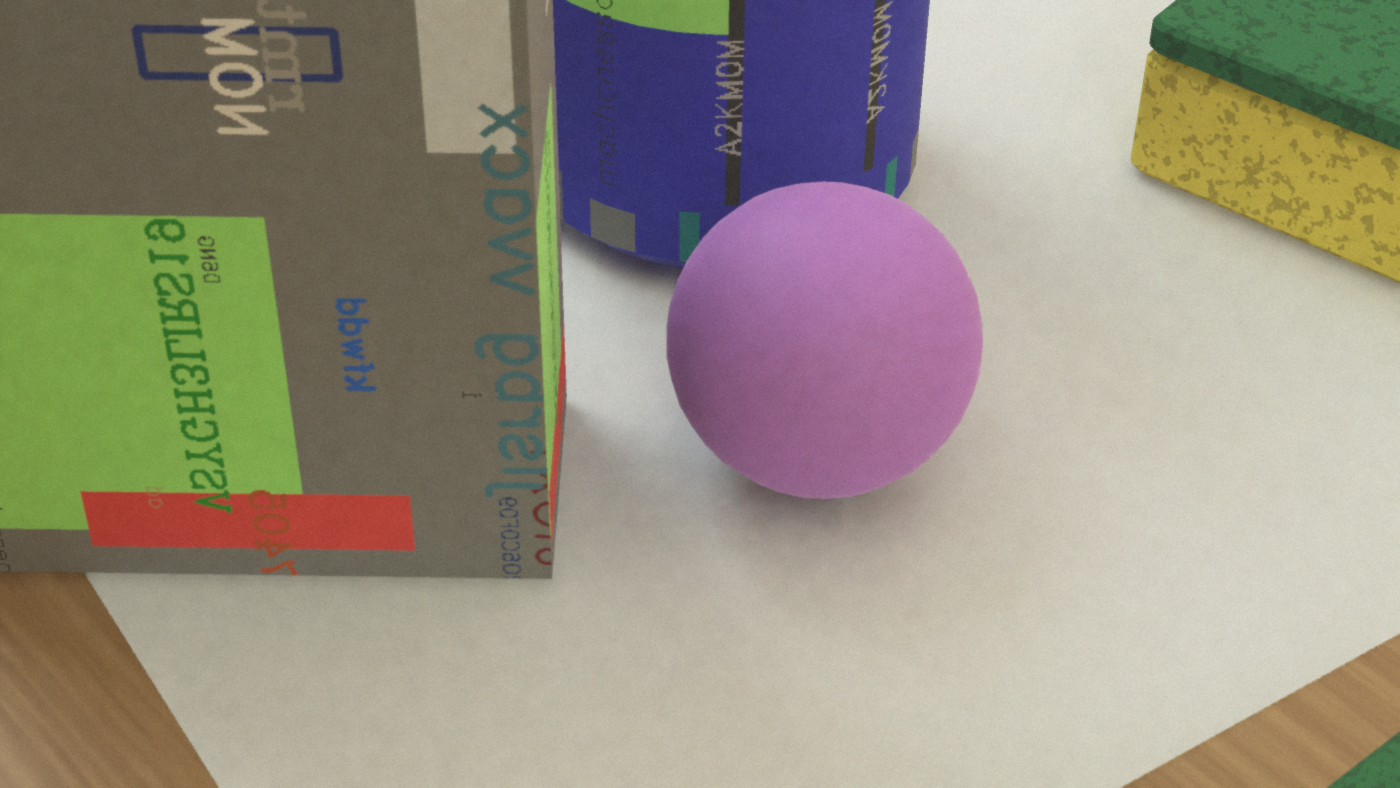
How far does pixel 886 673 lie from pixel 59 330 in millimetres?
118

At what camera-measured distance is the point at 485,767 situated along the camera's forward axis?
30.1 cm

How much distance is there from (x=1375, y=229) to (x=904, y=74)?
0.266ft

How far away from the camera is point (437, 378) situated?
30.2 centimetres

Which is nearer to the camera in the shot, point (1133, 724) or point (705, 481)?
point (1133, 724)

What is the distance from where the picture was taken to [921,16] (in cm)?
36.8

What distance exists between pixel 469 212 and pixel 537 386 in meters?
0.029

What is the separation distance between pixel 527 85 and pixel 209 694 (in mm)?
97

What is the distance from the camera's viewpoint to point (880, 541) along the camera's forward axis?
13.14 inches

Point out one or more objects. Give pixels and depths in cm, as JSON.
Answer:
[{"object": "ball", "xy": [824, 340], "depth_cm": 31.0}]

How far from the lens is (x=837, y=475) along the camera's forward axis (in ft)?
1.050

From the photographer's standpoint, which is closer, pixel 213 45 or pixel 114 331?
pixel 213 45

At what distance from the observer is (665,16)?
34.4 centimetres

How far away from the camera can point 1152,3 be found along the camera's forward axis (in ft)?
1.466

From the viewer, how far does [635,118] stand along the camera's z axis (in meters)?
0.358

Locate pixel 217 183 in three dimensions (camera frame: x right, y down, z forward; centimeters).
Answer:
(-5.9, -2.6, 28.2)

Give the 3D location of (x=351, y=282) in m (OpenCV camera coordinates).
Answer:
(-0.044, -0.014, 0.292)
